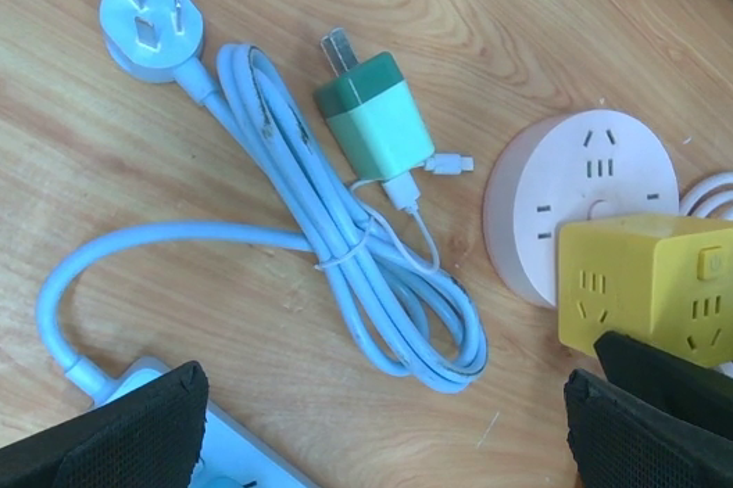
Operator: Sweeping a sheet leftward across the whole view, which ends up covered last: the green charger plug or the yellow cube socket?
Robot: The green charger plug
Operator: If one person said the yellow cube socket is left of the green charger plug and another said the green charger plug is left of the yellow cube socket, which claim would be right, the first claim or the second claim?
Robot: The second claim
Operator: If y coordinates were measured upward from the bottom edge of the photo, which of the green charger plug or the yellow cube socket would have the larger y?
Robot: The green charger plug
